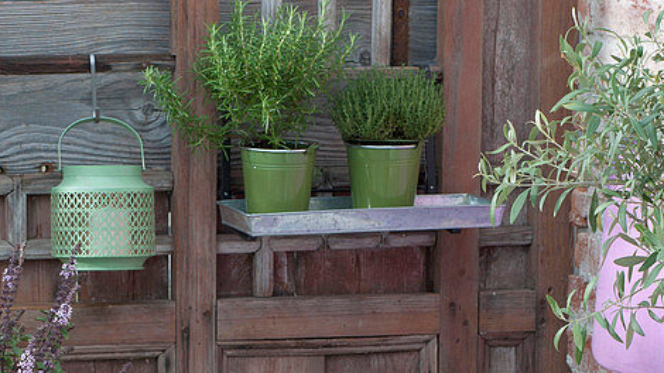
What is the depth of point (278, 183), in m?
7.12
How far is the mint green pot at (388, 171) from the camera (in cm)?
719.2
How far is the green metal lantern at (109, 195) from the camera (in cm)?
709.4
